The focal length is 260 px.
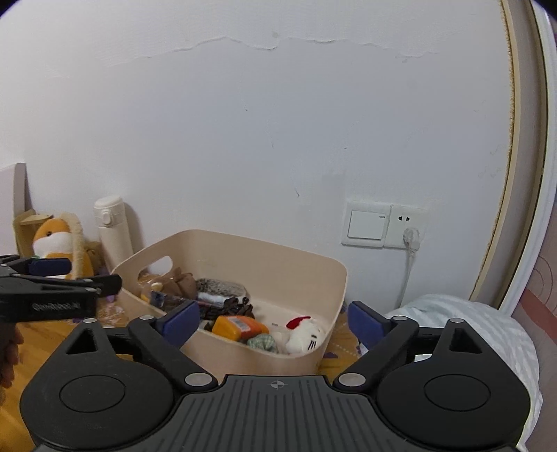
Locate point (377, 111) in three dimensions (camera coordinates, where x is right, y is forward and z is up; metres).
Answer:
(0.175, 0.381, 0.228)

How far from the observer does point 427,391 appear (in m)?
0.047

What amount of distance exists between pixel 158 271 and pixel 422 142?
0.587 metres

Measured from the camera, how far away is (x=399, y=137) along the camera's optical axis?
1.304 feet

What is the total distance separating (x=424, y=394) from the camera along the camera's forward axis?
0.047 metres

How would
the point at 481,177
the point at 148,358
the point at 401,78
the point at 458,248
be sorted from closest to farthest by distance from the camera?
the point at 148,358 → the point at 401,78 → the point at 481,177 → the point at 458,248

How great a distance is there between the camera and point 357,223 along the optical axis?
0.463 m

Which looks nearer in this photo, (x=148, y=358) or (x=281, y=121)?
(x=148, y=358)

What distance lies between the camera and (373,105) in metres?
0.377

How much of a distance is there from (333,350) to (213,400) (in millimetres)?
345

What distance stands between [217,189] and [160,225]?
0.143 meters

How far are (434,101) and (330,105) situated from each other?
0.205 metres

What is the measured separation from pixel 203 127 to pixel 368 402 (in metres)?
0.451

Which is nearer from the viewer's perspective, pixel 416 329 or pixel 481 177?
pixel 416 329

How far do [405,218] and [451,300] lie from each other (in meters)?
0.181

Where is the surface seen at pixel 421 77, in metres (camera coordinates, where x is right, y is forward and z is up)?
(0.262, 0.344, 0.301)

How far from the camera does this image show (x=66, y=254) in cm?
35.0

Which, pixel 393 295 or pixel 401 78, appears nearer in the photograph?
pixel 401 78

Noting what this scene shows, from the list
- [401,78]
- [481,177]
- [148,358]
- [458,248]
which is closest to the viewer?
[148,358]

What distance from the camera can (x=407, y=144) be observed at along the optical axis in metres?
0.401

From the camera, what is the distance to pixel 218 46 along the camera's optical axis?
339 millimetres

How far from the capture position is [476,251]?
0.485 meters

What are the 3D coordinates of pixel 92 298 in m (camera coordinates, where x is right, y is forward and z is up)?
(-0.137, 0.156, -0.040)
